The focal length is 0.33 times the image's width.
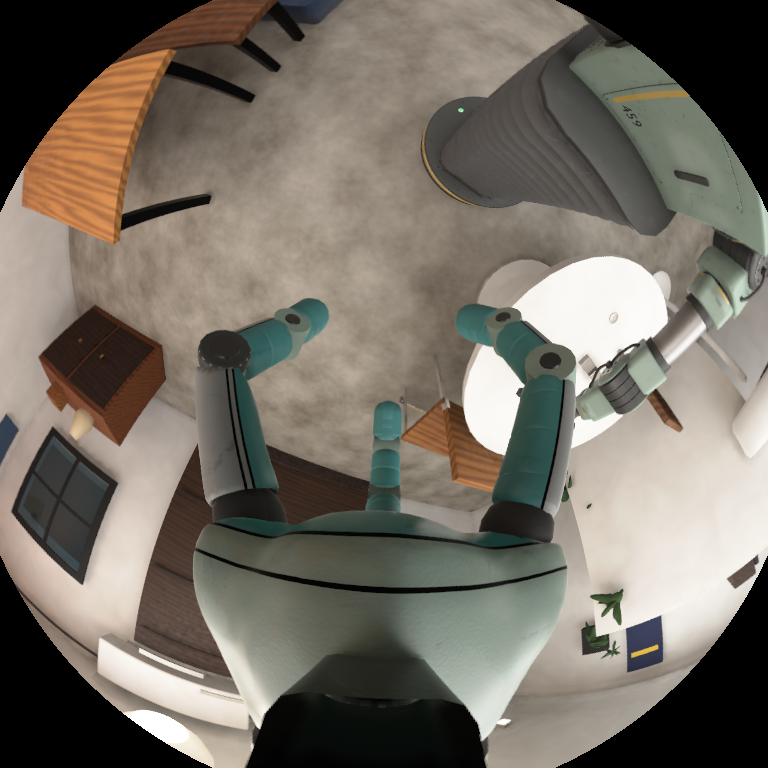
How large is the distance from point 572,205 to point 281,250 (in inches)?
54.72

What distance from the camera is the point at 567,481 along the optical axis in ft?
5.027

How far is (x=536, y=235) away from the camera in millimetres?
1080

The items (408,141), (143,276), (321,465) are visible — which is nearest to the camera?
(408,141)

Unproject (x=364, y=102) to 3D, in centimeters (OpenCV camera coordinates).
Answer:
(-9.4, -135.8, 67.0)

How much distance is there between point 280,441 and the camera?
2.499m

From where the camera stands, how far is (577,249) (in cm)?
107.6

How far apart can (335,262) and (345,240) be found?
0.142 metres

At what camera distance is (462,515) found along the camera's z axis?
11.873 feet

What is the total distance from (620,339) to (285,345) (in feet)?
3.750

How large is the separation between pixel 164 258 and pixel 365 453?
2.529m

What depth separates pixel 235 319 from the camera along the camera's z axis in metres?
1.537

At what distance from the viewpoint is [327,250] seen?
48.88 inches

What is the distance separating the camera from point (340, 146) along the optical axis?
0.846 m

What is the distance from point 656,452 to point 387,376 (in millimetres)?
2071

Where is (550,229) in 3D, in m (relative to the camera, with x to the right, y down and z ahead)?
(0.950, -0.882, 1.037)

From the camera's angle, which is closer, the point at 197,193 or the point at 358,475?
the point at 197,193

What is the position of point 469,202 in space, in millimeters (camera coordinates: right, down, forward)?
(364, -773, 844)

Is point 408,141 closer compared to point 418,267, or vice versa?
point 408,141

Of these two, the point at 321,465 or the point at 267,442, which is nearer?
the point at 267,442

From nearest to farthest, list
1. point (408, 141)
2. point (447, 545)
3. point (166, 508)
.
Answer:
1. point (447, 545)
2. point (408, 141)
3. point (166, 508)

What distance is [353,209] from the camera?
42.75 inches

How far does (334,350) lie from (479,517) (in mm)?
3575
